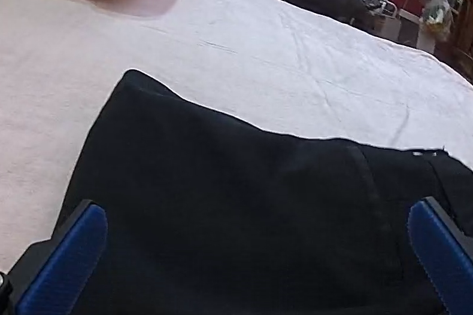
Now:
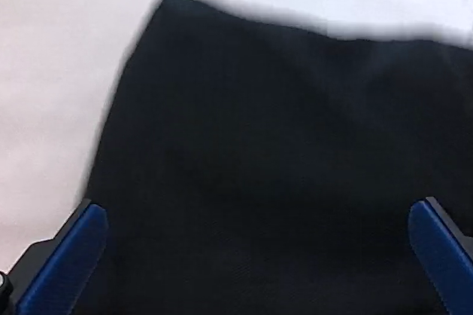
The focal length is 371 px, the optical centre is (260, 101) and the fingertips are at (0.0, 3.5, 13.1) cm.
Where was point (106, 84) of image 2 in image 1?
[69, 142]
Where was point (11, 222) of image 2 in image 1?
out of view
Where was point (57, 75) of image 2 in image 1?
[26, 123]
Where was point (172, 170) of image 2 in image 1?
[130, 231]
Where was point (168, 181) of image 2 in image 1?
[126, 239]
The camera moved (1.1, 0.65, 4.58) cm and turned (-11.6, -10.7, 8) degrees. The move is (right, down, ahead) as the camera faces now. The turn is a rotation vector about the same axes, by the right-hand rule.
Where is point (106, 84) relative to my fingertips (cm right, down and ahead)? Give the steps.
Same point in image 1: (69, 142)
Lens distortion: too large to triangulate
Estimated depth ≈ 25.1 cm
Right of the camera ≈ -11.1 cm
Down from the camera ≈ -1.2 cm
Offset = (right, down, depth) - fingertips = (-11.1, -1.2, 25.1) - (0.0, 3.5, 13.1) = (-11.1, -4.7, 12.0) cm
Between the fingers? no
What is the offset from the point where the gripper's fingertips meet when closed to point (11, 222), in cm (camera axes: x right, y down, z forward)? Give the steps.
Same point in image 1: out of view, so can't triangulate
Estimated depth ≈ 15.1 cm
Right of the camera ≈ -12.8 cm
Down from the camera ≈ 6.2 cm
Offset = (right, down, depth) - fingertips = (-12.8, 6.2, 15.1) - (0.0, 3.5, 13.1) = (-12.8, 2.7, 2.0) cm
Between the fingers? no
